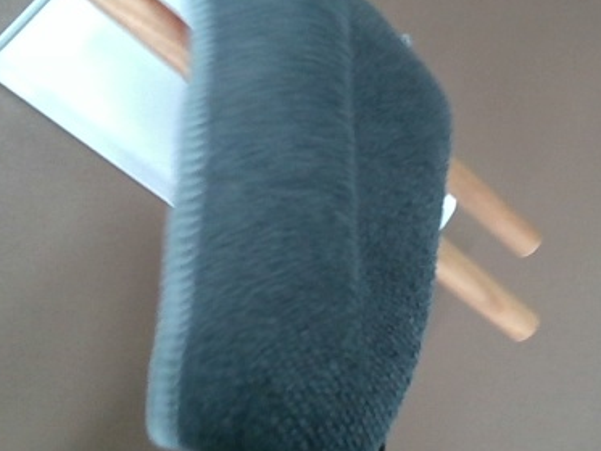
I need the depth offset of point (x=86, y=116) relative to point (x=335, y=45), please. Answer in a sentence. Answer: The depth gap between point (x=335, y=45) and the farther point (x=86, y=116) is 15.7 cm.
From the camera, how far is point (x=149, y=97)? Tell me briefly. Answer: Judging by eye, point (x=149, y=97) is 32.4 cm from the camera.
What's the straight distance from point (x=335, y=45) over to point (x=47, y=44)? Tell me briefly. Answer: Between point (x=335, y=45) and point (x=47, y=44), the distance is 20.1 cm.
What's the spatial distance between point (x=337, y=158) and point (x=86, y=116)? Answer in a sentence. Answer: A string stretched from point (x=337, y=158) to point (x=86, y=116) would measure 20.2 cm.
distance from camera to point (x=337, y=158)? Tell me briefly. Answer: In camera coordinates, point (x=337, y=158) has a depth of 14.9 cm.
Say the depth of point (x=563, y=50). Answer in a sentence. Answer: The estimated depth of point (x=563, y=50) from the camera is 40.8 cm.
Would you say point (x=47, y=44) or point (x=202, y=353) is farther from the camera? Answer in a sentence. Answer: Comparing how far point (x=47, y=44) and point (x=202, y=353) are from the camera, the farther is point (x=47, y=44).
